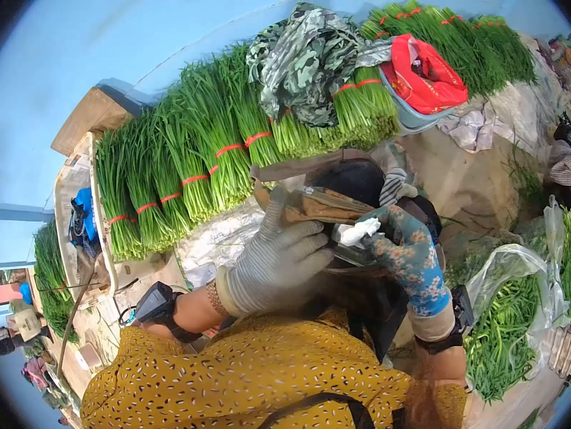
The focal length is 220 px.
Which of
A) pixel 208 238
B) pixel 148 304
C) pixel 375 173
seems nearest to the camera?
pixel 148 304

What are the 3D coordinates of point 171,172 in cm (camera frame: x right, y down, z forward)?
(-38.8, -14.0, 66.3)

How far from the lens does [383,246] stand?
0.693 feet

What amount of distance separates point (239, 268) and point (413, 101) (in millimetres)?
616

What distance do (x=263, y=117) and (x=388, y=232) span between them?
0.479 metres

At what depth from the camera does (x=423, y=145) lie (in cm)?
75.3

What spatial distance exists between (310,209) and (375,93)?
1.469 feet

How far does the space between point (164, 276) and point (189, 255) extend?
18.9 cm

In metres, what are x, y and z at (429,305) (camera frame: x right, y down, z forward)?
(0.160, 0.103, 0.192)

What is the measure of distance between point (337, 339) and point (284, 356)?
0.104 meters

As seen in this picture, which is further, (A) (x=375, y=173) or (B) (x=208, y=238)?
(B) (x=208, y=238)

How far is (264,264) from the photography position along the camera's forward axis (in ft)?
0.800

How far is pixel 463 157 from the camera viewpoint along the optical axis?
72.1cm

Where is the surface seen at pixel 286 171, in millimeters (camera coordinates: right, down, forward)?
(1, -67, 338)

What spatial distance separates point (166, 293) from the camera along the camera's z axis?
25.0 centimetres

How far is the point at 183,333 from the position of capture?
0.263 metres

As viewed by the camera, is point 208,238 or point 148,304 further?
point 208,238

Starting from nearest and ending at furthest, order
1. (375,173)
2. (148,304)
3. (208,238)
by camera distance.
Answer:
(148,304) < (375,173) < (208,238)

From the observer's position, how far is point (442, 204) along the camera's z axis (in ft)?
2.422

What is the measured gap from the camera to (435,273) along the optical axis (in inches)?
7.38

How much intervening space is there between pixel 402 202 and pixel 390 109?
32.3 centimetres

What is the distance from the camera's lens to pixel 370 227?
0.719ft
